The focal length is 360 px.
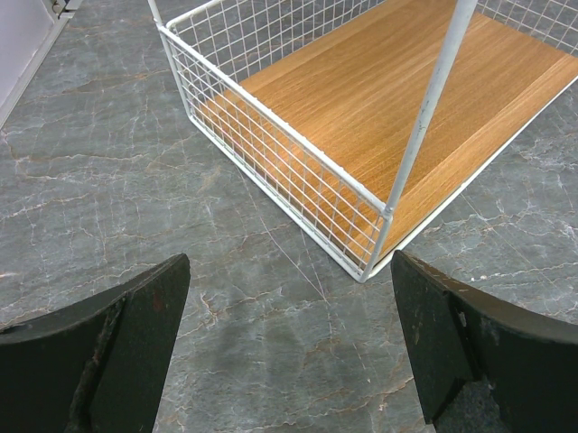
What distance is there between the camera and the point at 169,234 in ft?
0.80

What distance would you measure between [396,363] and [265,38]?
31.8cm

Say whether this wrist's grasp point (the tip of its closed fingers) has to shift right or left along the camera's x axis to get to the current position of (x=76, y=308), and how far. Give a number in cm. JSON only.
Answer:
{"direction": "left", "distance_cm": 5.7}

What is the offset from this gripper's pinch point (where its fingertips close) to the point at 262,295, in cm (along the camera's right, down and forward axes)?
(-1.8, 3.0, 7.0)

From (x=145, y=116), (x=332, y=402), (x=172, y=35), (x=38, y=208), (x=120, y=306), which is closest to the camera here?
(x=120, y=306)

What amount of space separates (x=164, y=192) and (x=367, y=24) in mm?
252

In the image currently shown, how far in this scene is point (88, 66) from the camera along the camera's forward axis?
33.8 centimetres

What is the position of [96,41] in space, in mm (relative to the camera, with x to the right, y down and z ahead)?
(-203, -181, 359)

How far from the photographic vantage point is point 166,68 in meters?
0.33

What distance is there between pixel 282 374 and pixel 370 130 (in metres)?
0.18

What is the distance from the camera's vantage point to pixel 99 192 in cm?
26.2

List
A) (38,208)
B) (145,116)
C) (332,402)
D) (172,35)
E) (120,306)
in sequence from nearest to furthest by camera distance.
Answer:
(120,306) < (332,402) < (172,35) < (38,208) < (145,116)

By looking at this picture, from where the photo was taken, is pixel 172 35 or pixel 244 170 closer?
pixel 172 35

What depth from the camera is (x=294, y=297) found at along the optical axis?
8.62 inches

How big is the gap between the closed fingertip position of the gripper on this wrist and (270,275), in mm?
80

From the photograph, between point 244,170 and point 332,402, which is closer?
point 332,402

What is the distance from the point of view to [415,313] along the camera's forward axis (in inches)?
4.51

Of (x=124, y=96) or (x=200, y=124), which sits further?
(x=124, y=96)

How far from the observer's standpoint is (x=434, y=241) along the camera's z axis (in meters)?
0.24

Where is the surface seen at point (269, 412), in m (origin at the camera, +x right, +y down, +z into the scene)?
(-0.013, 0.104, 0.186)

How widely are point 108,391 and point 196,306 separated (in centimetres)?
12.5

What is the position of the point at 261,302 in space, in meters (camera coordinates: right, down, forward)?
(-0.020, 0.052, 0.218)

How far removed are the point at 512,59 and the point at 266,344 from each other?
32.1cm

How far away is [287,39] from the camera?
1.153 feet

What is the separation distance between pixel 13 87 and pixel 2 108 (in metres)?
0.05

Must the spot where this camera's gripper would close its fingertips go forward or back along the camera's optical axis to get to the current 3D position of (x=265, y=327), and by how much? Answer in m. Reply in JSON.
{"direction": "forward", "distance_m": 0.060}

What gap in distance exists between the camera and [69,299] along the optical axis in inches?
8.68
